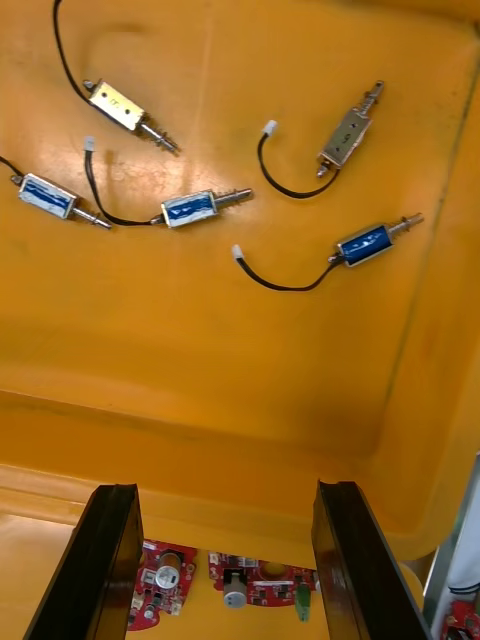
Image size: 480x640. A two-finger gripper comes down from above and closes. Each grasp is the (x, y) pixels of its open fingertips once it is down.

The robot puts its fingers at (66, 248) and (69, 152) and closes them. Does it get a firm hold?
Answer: Yes

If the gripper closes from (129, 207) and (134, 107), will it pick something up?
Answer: No

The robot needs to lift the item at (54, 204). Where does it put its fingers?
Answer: [[21, 171], [134, 232]]

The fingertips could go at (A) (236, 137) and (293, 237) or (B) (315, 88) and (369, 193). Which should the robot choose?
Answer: B

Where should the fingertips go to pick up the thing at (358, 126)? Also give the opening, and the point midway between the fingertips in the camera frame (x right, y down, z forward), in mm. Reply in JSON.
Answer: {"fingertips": [[256, 187], [395, 111]], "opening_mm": 89, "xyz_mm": [54, -92, 225]}

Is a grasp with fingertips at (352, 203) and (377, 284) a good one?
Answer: Yes

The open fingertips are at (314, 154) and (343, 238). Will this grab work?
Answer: No

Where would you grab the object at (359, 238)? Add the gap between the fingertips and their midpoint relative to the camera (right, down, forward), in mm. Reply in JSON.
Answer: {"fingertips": [[349, 215], [378, 271]], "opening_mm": 38, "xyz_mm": [80, -40, 234]}

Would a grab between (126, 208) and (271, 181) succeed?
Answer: No

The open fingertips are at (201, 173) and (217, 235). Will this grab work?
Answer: Yes

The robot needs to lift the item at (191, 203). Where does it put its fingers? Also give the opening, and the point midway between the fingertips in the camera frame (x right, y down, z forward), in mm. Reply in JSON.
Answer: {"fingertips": [[191, 176], [208, 238]], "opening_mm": 38, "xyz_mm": [-18, -61, 233]}

